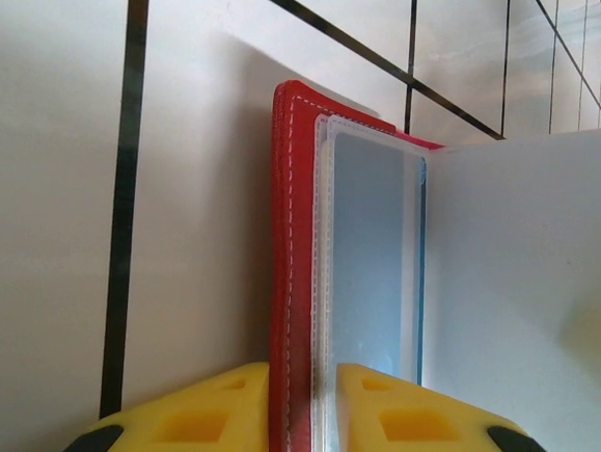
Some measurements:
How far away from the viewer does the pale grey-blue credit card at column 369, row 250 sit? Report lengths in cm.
11.1 centimetres.
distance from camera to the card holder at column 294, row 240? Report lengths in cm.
8.8 centimetres.
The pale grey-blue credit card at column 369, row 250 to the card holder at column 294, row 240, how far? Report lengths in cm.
3.0 centimetres.
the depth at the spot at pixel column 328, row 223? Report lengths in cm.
9.7 centimetres.
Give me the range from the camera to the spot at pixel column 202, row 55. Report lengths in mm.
87 millimetres.
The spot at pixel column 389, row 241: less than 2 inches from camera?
No.
